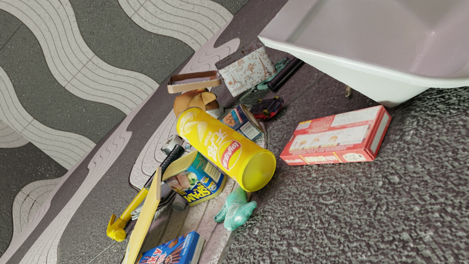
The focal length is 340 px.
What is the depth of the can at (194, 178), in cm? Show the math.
Endpoints: (175, 160), (215, 197)
Real span ≈ 10.5 cm
Span in the image = √((215 - 175)² + (197 - 160)²) = 54 px
Distance = focal length × real span / span in the image = 340 × 10.5 / 54 = 66.1 cm
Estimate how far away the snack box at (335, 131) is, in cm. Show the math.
Endpoints: (280, 153), (386, 130)
Real span ≈ 15.3 cm
Span in the image = √((386 - 280)² + (153 - 130)²) = 108 px
Distance = focal length × real span / span in the image = 340 × 15.3 / 108 = 48.2 cm
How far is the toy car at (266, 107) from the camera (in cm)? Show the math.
Endpoints: (251, 107), (281, 107)
Real span ≈ 6.3 cm
Span in the image = 281 - 251 = 30 px
Distance = focal length × real span / span in the image = 340 × 6.3 / 30 = 71.4 cm
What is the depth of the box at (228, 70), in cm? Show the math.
Endpoints: (169, 93), (267, 51)
Real span ≈ 28.0 cm
Span in the image = √((267 - 169)² + (93 - 51)²) = 107 px
Distance = focal length × real span / span in the image = 340 × 28.0 / 107 = 89.0 cm
